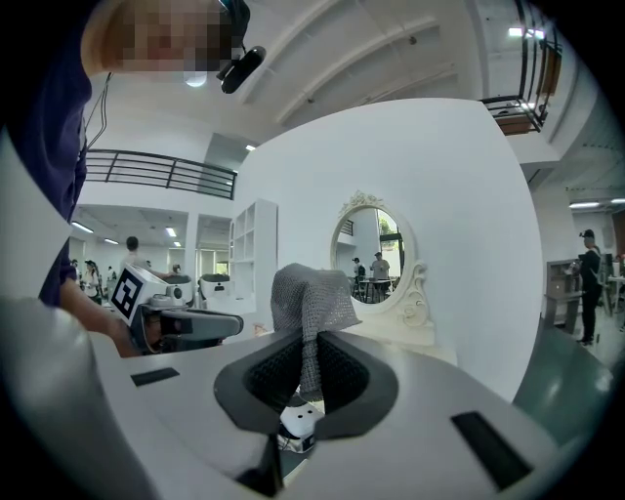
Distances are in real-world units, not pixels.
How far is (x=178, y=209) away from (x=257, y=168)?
1823 mm

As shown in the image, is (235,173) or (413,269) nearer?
(413,269)

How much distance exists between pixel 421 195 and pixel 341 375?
0.815m

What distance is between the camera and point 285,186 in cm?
147.9

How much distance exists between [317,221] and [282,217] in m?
0.526

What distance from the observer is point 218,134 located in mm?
3040

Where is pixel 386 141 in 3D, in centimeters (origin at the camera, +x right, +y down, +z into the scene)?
(45.0, -67.9, 71.6)

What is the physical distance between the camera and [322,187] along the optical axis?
1.078 metres

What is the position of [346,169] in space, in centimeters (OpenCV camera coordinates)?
(23.3, -57.2, 92.3)

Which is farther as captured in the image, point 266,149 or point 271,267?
point 266,149

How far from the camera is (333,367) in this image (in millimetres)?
77

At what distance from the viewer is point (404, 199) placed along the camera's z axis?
0.657 m

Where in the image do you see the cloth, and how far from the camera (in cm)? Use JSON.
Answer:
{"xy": [311, 294], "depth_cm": 10.5}

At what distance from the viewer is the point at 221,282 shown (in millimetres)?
2182

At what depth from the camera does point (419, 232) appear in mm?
607

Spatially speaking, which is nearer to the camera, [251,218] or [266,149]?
[251,218]

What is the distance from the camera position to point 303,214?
1237 millimetres

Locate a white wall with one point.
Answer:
(469, 216)

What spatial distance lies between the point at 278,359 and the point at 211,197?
12.113ft
